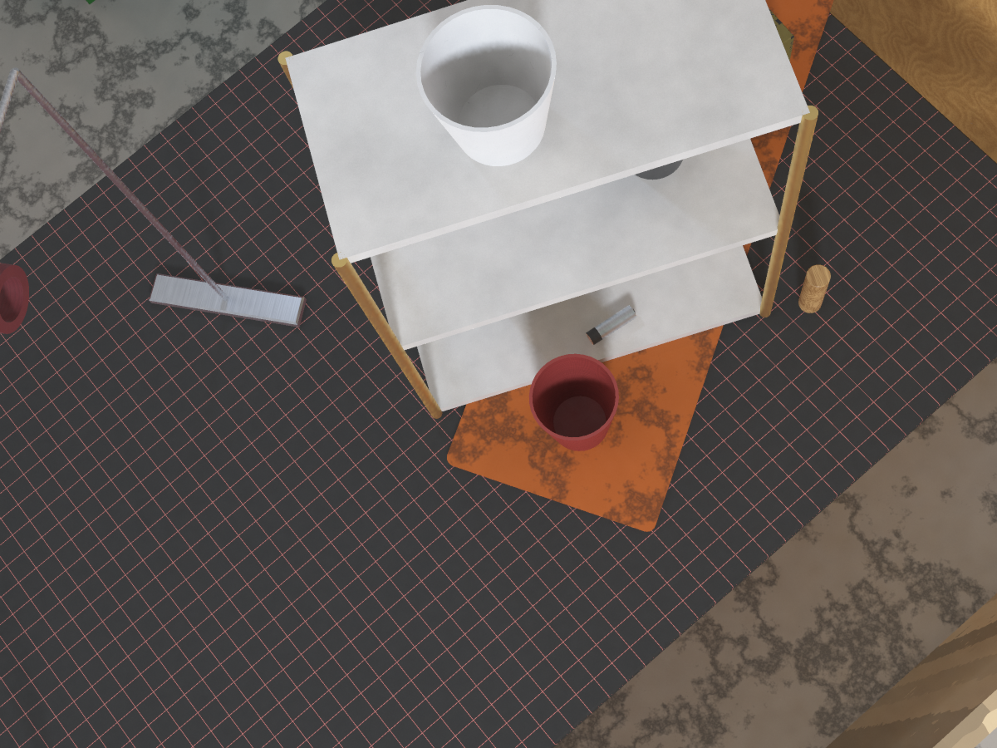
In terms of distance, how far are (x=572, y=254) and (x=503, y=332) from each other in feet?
0.719

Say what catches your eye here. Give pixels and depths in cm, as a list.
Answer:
- cylinder (814, 288): 124.4 cm
- battery (611, 325): 130.0 cm

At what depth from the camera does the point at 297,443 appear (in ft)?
4.371

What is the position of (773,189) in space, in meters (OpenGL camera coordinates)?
(0.273, 0.183, -1.349)

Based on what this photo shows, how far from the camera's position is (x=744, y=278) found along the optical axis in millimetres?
1312

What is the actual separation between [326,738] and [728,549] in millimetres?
410

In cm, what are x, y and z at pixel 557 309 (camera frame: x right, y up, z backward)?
(5.7, 6.3, -132.5)

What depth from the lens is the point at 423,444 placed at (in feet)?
4.322

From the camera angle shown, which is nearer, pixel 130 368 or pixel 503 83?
pixel 503 83

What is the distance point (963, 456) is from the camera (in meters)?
1.925

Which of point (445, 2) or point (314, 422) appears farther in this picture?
point (445, 2)

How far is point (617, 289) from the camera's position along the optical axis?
132.4 centimetres

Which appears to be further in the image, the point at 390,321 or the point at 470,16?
the point at 390,321

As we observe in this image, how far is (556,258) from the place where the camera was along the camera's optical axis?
112.2 centimetres

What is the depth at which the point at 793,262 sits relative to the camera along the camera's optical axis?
1325 mm

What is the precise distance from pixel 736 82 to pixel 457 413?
505mm

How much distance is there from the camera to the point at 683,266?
4.340 ft
